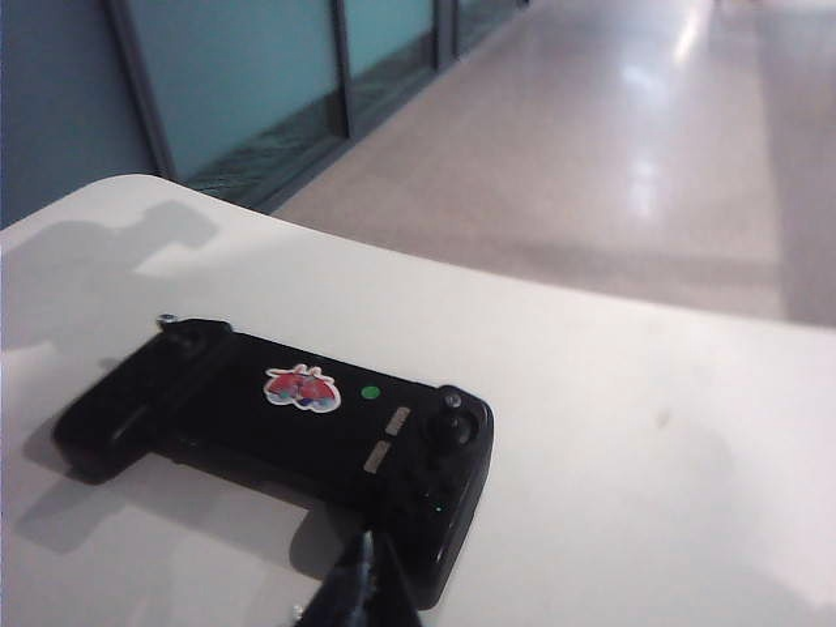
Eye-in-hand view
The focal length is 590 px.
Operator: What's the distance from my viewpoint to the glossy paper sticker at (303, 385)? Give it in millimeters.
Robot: About 335mm
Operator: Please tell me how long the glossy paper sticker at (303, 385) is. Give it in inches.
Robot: About 1.6in
